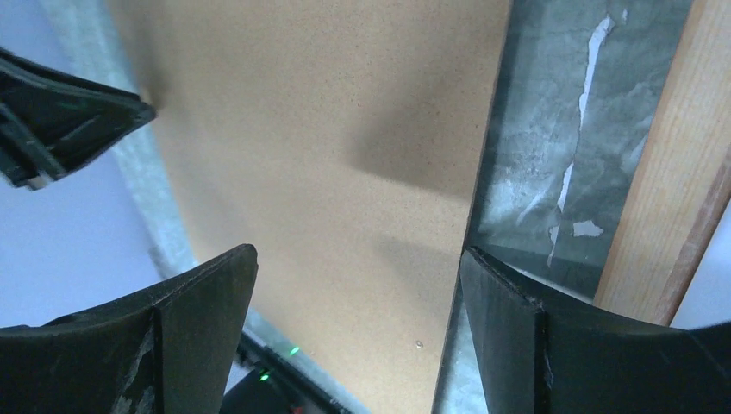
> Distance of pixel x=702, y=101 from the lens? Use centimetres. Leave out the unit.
7.8
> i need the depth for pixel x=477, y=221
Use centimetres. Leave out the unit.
14.9
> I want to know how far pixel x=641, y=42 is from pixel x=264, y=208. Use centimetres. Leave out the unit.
22.5
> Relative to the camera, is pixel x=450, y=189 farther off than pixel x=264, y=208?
no
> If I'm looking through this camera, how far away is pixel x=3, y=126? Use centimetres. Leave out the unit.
22.6
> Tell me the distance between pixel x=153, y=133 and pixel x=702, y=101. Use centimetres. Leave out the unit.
37.5
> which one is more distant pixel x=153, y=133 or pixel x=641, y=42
pixel x=153, y=133
